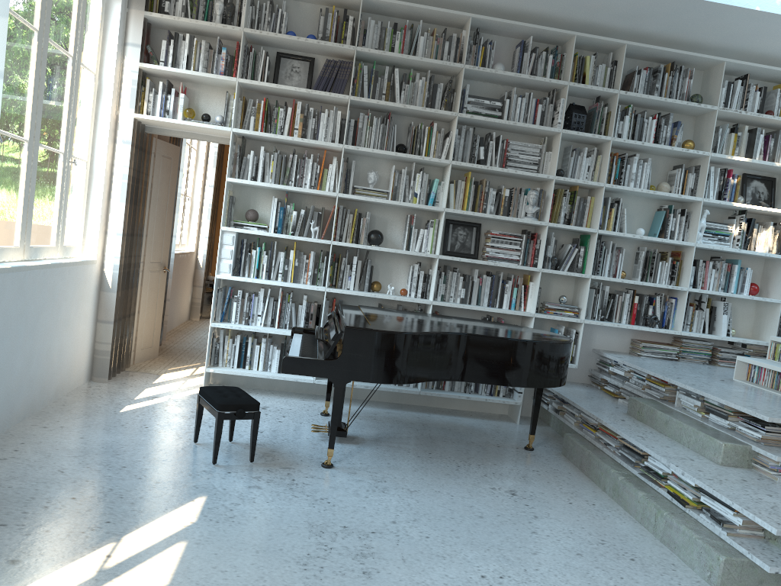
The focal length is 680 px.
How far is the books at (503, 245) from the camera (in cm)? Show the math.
Opposite edges: (486, 244), (520, 247)
Real size ≈ 27.6 cm
Size in pixels = sqrt((520 - 486)^2 + (247 - 244)^2) = 34 px
Distance from the camera = focal length * real size / size in pixels = 680 * 27.6 / 34 = 552.0 cm
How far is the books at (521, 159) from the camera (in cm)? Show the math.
Opposite edges: (507, 158), (539, 157)
Real size ≈ 25.9 cm
Size in pixels = sqrt((539 - 507)^2 + (158 - 157)^2) = 32 px
Distance from the camera = focal length * real size / size in pixels = 680 * 25.9 / 32 = 550.4 cm
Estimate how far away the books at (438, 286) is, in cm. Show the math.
Opposite edges: (440, 267), (436, 301)
Real size ≈ 27.6 cm
Size in pixels = sqrt((440 - 436)^2 + (301 - 267)^2) = 34 px
Distance from the camera = focal length * real size / size in pixels = 680 * 27.6 / 34 = 552.0 cm
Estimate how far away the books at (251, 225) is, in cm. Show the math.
Opposite edges: (232, 223), (268, 227)
Real size ≈ 27.9 cm
Size in pixels = sqrt((268 - 232)^2 + (227 - 223)^2) = 36 px
Distance from the camera = focal length * real size / size in pixels = 680 * 27.9 / 36 = 527.0 cm
